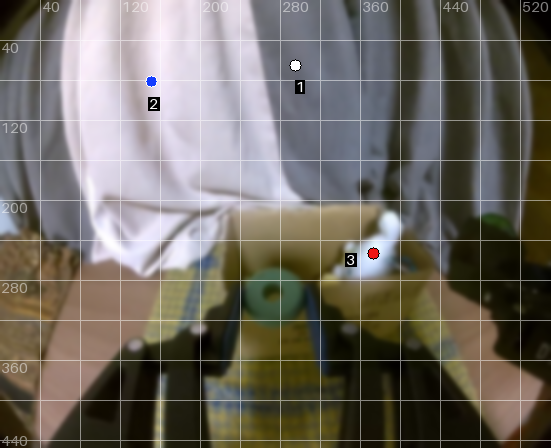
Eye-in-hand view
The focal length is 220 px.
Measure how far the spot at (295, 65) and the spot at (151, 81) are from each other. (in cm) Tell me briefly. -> ~25.7 cm
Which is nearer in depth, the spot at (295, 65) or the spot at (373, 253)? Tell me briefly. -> The spot at (373, 253), I think.
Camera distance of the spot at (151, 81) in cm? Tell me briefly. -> Close to 27.0 cm.
